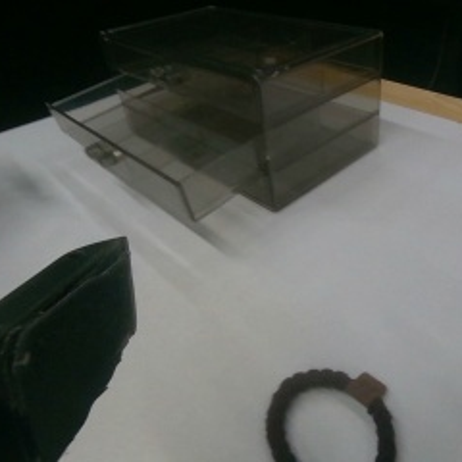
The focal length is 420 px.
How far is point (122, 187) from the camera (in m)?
0.377
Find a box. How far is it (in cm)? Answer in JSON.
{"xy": [233, 110], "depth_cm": 29.4}
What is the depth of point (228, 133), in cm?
31.1
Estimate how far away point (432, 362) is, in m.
0.216
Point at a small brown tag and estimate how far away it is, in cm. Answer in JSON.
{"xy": [366, 389], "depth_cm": 20.3}
